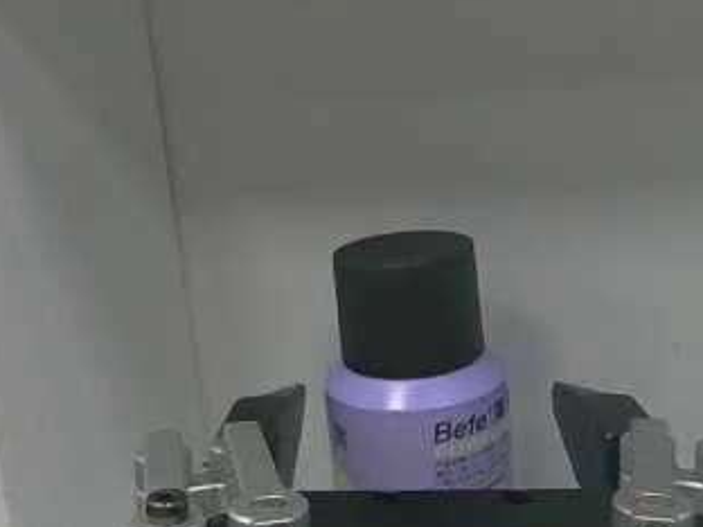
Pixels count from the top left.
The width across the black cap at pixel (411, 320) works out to 3.1 centimetres.
